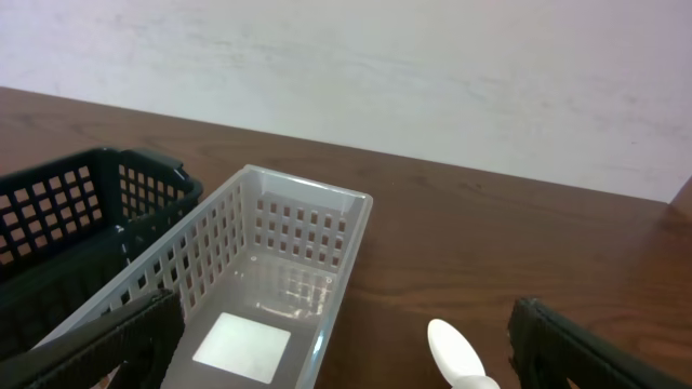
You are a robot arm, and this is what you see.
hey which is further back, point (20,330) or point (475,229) point (475,229)
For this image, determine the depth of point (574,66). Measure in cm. about 51.7 cm
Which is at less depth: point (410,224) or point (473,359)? point (473,359)
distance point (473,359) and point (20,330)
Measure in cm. about 30.3 cm
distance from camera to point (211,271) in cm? about 29.8 cm
